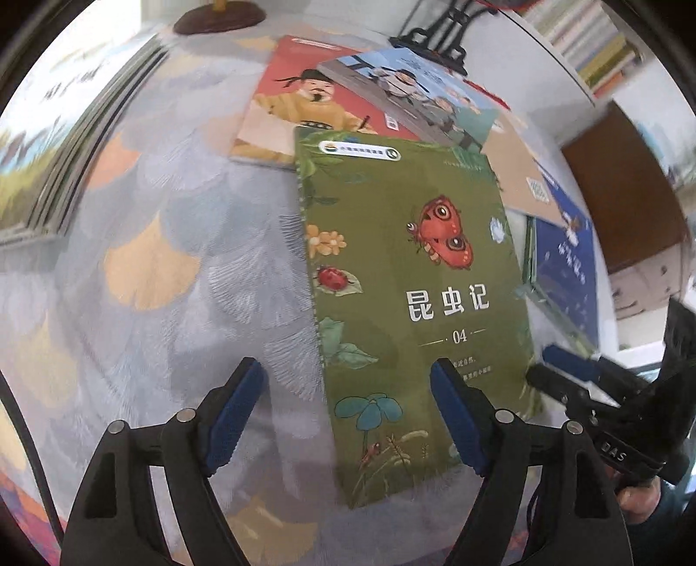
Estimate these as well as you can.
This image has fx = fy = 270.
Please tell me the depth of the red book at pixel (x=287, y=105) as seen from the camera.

It's roughly 15.2 cm from the lens.

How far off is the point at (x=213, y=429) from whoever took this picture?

It's roughly 6.3 cm from the lens.

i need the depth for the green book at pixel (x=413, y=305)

Roughly 13.8 cm from the viewpoint.

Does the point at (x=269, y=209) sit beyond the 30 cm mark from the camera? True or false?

false

